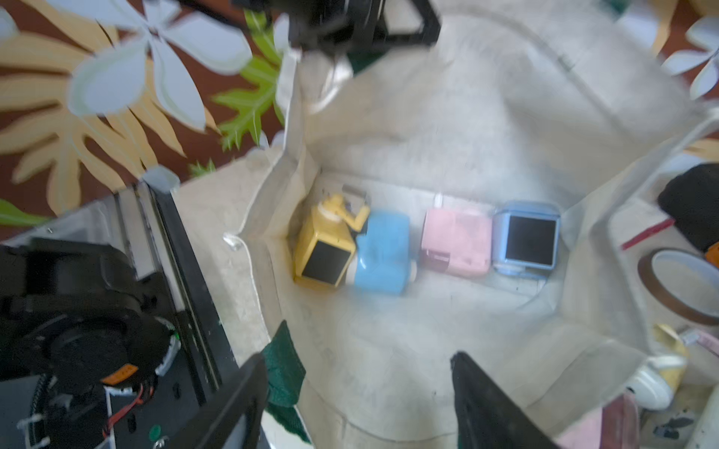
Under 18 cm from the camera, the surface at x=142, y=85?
No.
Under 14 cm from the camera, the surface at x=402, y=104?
No.
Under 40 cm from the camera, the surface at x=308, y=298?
Yes.
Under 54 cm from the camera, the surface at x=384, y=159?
Yes.
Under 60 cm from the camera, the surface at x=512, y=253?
Yes.
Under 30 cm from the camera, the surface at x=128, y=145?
No.
